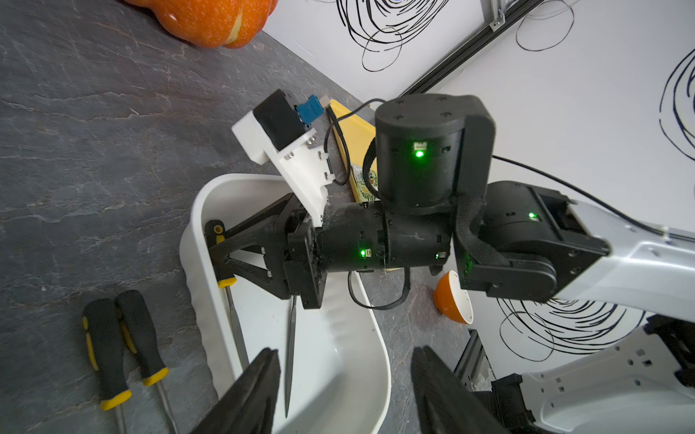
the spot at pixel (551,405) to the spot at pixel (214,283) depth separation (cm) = 18
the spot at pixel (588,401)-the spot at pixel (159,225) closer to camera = spot at pixel (159,225)
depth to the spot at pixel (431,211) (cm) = 16
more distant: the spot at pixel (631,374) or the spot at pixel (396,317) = spot at pixel (396,317)
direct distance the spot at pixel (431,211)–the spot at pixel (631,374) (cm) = 33
